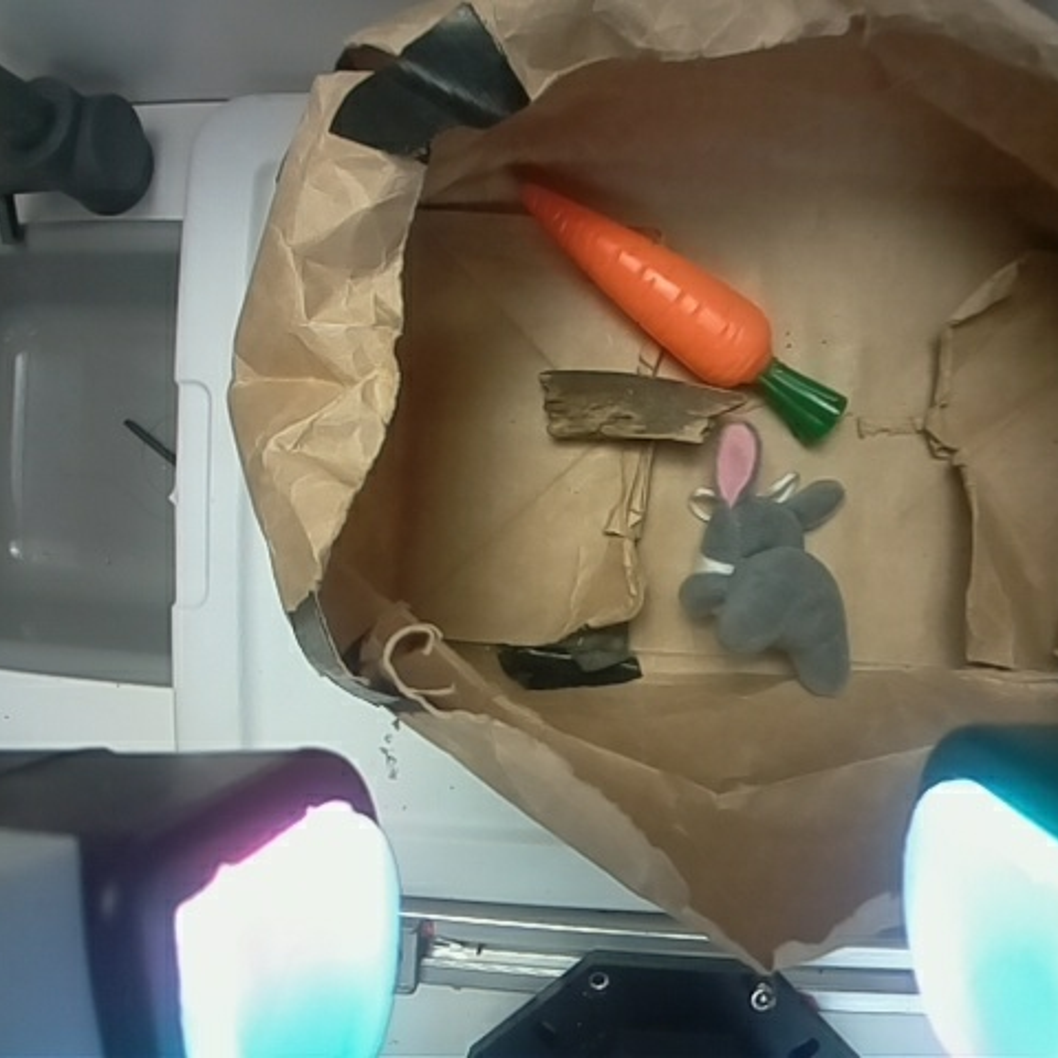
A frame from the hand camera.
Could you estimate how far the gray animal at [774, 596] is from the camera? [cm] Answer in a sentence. Measured from the camera, the gray animal at [774, 596] is 21.2 cm away.
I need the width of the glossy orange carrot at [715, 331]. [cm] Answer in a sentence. From the image, the width of the glossy orange carrot at [715, 331] is estimated at 2.3 cm.
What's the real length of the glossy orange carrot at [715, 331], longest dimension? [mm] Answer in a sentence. In real life, the glossy orange carrot at [715, 331] is about 90 mm long.
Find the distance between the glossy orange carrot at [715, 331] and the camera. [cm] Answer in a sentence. Relative to the camera, the glossy orange carrot at [715, 331] sits at a depth of 22.9 cm.
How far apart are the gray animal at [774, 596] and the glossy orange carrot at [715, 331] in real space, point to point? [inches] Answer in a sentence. The actual distance between the gray animal at [774, 596] and the glossy orange carrot at [715, 331] is close to 3.4 in.
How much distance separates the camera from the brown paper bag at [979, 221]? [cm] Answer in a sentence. Relative to the camera, the brown paper bag at [979, 221] sits at a depth of 24.5 cm.
